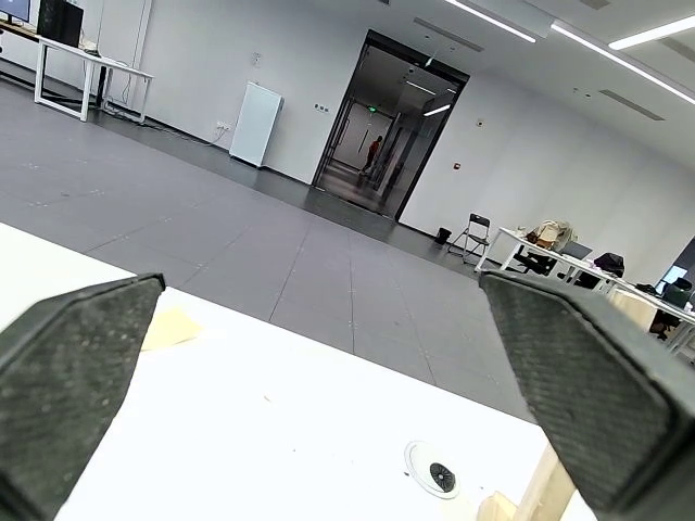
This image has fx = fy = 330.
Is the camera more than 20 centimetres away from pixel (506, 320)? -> No.
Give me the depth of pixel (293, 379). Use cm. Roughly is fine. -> It's roughly 37 centimetres from the lens.
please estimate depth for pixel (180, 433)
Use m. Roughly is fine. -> Estimated at 0.26 metres.
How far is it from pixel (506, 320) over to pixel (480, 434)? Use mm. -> I'd say 410 millimetres.
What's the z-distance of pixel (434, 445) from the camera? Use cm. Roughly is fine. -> Maybe 37 centimetres.
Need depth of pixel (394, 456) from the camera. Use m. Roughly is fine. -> Looks like 0.33 metres.
